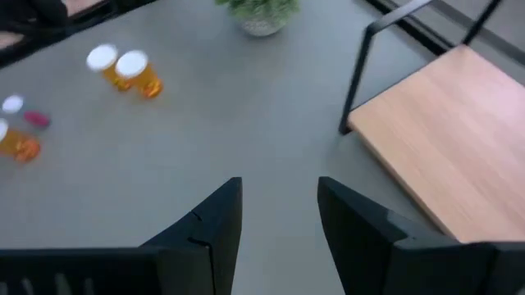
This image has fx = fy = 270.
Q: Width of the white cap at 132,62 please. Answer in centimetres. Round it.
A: 5 cm
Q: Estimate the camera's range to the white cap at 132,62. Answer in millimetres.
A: 398 mm
